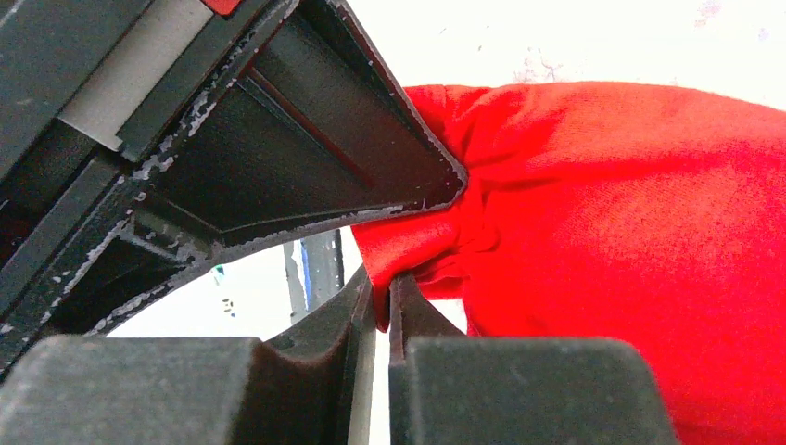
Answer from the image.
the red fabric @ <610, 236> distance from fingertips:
3 in
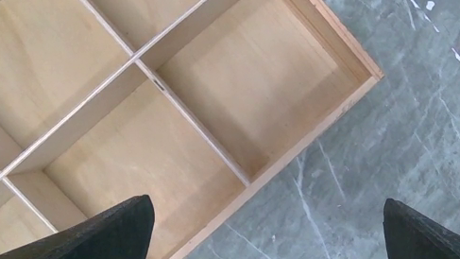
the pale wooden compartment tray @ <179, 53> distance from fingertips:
8 in
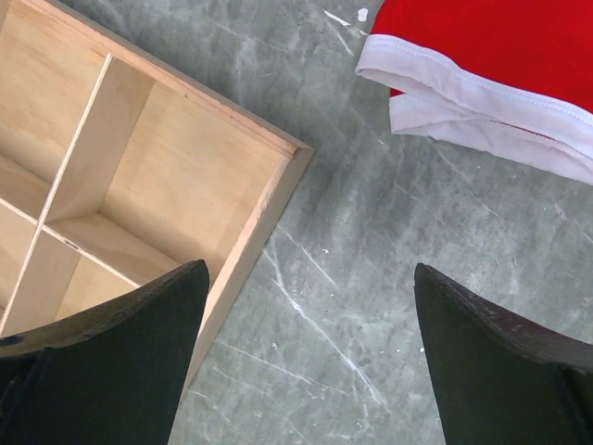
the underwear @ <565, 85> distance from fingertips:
7 in
